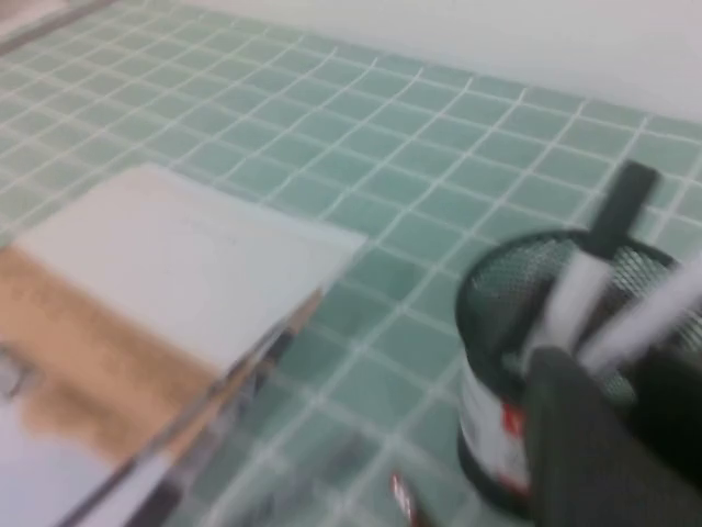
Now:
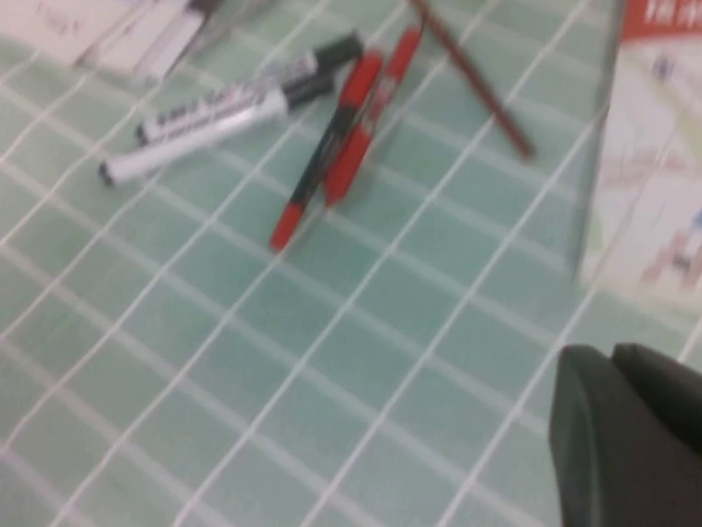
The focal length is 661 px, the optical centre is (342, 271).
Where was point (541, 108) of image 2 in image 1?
out of view
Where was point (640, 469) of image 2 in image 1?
on the gripper
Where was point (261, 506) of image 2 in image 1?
out of view
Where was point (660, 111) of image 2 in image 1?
out of view
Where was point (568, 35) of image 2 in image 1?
out of view
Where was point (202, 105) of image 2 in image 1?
out of view
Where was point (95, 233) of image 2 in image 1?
out of view
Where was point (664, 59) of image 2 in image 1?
out of view
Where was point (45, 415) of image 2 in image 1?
out of view
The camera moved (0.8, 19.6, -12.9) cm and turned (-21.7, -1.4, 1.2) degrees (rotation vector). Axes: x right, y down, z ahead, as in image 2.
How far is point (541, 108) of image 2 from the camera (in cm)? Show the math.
In image 1: out of view, so can't triangulate
Depth ≈ 38.3 cm
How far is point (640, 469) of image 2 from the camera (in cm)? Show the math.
In image 1: it moves with the camera, so can't triangulate
Depth ≈ 7.6 cm
